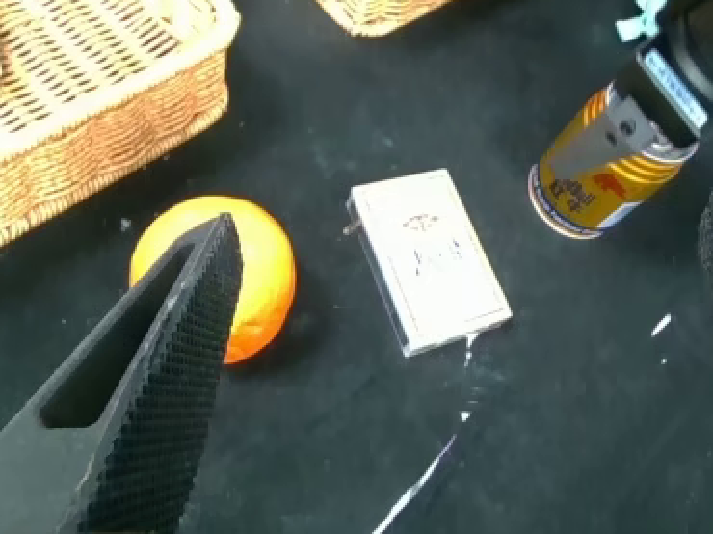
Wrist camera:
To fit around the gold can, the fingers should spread 60 millimeters.
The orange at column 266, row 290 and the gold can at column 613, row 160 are 197 millimeters apart.
